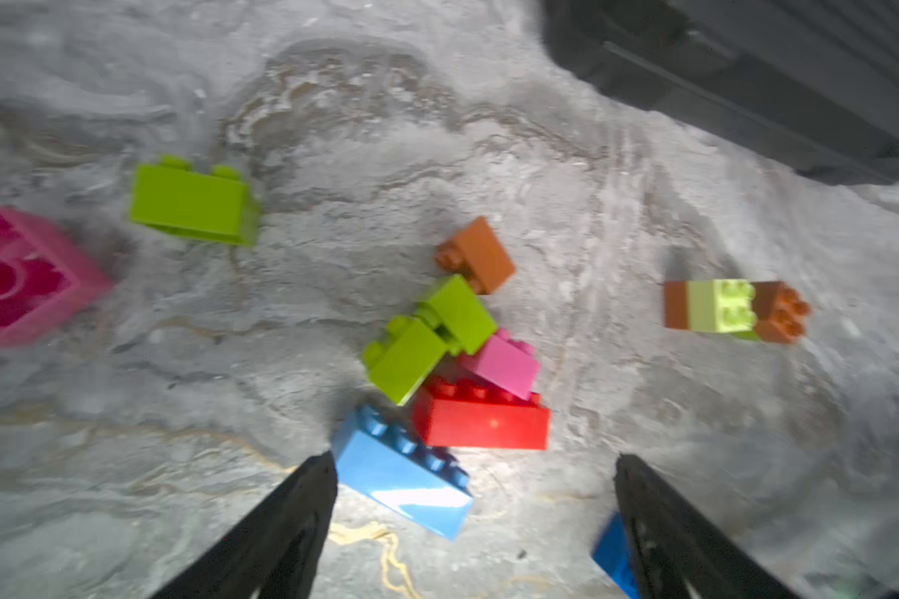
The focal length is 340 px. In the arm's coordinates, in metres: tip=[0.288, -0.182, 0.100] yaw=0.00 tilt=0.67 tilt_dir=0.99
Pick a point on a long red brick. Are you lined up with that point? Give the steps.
Long red brick: at (483, 422)
Where the gripper would land if lowered straight down: (415, 409)
Offset right in the picture ≈ 0.030 m
Offset up in the picture ≈ -0.007 m
Picture right, in the arm's axes = (cos(yaw), sin(yaw)) = (cos(0.00), sin(0.00)) = (1.000, 0.000)
Picture up, in the arm's axes = (-sin(yaw), cos(yaw)) = (0.000, 1.000)
Move = offset right × picture right + offset up × picture up = 0.030 × (1.000, 0.000) + (-0.007) × (0.000, 1.000) = (0.030, -0.007) m
New position = tip + move = (0.288, -0.182) + (0.030, -0.007) = (0.318, -0.189) m
Distance to move = √(0.030² + (-0.007)²) = 0.031 m
Lined up (within 0.02 m)? 0.031 ≥ 0.02, so no
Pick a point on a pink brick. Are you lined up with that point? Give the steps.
Pink brick: at (504, 365)
Where the gripper would land if lowered straight down: (415, 409)
Offset right in the picture ≈ 0.042 m
Offset up in the picture ≈ 0.018 m
Picture right, in the arm's axes = (cos(yaw), sin(yaw)) = (cos(0.00), sin(0.00)) = (1.000, 0.000)
Picture up, in the arm's axes = (-sin(yaw), cos(yaw)) = (0.000, 1.000)
Move = offset right × picture right + offset up × picture up = 0.042 × (1.000, 0.000) + 0.018 × (0.000, 1.000) = (0.042, 0.018) m
New position = tip + move = (0.288, -0.182) + (0.042, 0.018) = (0.330, -0.164) m
Distance to move = √(0.042² + 0.018²) = 0.046 m
Lined up (within 0.02 m)? 0.046 ≥ 0.02, so no
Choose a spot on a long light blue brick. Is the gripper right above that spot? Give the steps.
Long light blue brick: at (402, 469)
Where the gripper would land if lowered straight down: (415, 409)
Offset right in the picture ≈ -0.008 m
Offset up in the picture ≈ -0.021 m
Picture right, in the arm's axes = (cos(yaw), sin(yaw)) = (cos(0.00), sin(0.00)) = (1.000, 0.000)
Picture up, in the arm's axes = (-sin(yaw), cos(yaw)) = (0.000, 1.000)
Move = offset right × picture right + offset up × picture up = -0.008 × (1.000, 0.000) + (-0.021) × (0.000, 1.000) = (-0.008, -0.021) m
New position = tip + move = (0.288, -0.182) + (-0.008, -0.021) = (0.280, -0.203) m
Distance to move = √((-0.008)² + (-0.021)²) = 0.022 m
Lined up (within 0.02 m)? 0.022 ≥ 0.02, so no
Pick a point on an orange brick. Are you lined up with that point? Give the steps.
Orange brick: at (478, 255)
Where the gripper would land if lowered straight down: (415, 409)
Offset right in the picture ≈ 0.027 m
Offset up in the picture ≈ 0.069 m
Picture right, in the arm's axes = (cos(yaw), sin(yaw)) = (cos(0.00), sin(0.00)) = (1.000, 0.000)
Picture up, in the arm's axes = (-sin(yaw), cos(yaw)) = (0.000, 1.000)
Move = offset right × picture right + offset up × picture up = 0.027 × (1.000, 0.000) + 0.069 × (0.000, 1.000) = (0.027, 0.069) m
New position = tip + move = (0.288, -0.182) + (0.027, 0.069) = (0.315, -0.113) m
Distance to move = √(0.027² + 0.069²) = 0.074 m
Lined up (within 0.02 m)? 0.074 ≥ 0.02, so no
